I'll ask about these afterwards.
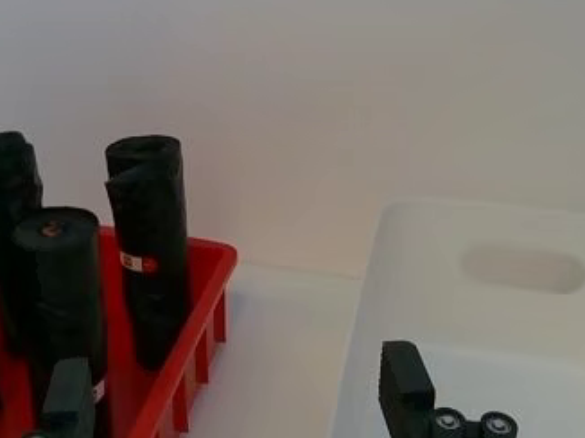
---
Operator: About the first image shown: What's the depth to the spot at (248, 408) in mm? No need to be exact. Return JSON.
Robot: {"estimate_mm": 468}
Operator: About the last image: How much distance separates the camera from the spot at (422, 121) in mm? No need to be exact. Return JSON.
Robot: {"estimate_mm": 540}
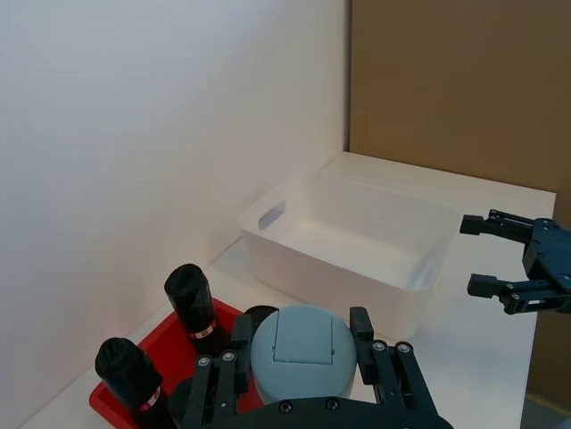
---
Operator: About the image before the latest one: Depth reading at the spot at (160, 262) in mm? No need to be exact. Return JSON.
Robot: {"estimate_mm": 447}
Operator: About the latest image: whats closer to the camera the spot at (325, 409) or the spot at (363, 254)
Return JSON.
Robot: {"estimate": "spot at (325, 409)"}
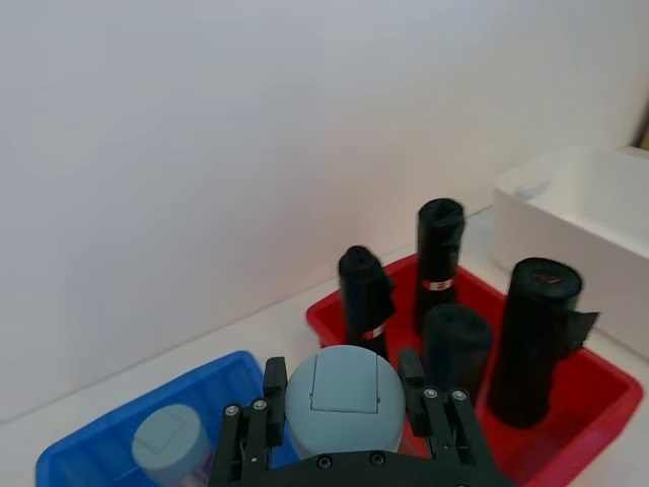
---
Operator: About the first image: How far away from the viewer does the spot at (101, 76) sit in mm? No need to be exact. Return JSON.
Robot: {"estimate_mm": 574}
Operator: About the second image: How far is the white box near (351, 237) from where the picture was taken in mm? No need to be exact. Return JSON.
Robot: {"estimate_mm": 652}
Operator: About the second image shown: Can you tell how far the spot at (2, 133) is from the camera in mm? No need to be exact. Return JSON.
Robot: {"estimate_mm": 336}
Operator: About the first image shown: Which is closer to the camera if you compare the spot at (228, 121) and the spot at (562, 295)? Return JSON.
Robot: {"estimate": "spot at (562, 295)"}
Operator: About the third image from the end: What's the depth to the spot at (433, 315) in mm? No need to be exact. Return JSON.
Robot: {"estimate_mm": 514}
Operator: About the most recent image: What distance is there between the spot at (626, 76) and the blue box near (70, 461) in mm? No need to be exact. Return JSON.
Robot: {"estimate_mm": 946}
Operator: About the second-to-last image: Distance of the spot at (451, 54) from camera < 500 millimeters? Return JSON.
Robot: {"estimate": false}
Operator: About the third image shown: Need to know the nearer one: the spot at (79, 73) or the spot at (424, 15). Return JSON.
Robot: {"estimate": "spot at (79, 73)"}
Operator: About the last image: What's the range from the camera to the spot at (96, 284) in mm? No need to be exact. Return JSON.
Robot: {"estimate_mm": 380}
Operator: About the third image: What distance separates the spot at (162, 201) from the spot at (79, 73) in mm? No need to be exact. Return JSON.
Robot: {"estimate_mm": 123}
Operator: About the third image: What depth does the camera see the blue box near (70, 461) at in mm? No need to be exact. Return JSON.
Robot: {"estimate_mm": 310}
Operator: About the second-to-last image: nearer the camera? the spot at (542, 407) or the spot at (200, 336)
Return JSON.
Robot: {"estimate": "spot at (200, 336)"}
